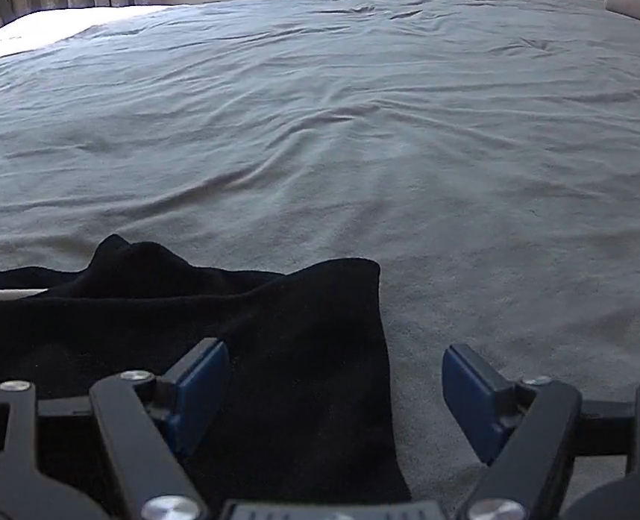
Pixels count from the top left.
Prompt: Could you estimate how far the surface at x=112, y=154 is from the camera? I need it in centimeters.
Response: Estimated at 40.9 cm.

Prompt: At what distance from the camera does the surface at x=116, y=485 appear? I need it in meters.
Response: It's 0.065 m away.

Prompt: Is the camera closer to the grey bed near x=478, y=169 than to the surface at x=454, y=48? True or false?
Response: true

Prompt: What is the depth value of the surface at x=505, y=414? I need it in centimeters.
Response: It's 9.4 cm away.

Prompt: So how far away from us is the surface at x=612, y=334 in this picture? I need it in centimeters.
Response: The surface at x=612, y=334 sits about 20.8 cm away.

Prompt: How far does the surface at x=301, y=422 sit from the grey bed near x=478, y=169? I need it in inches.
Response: Somewhere around 9.3 in.

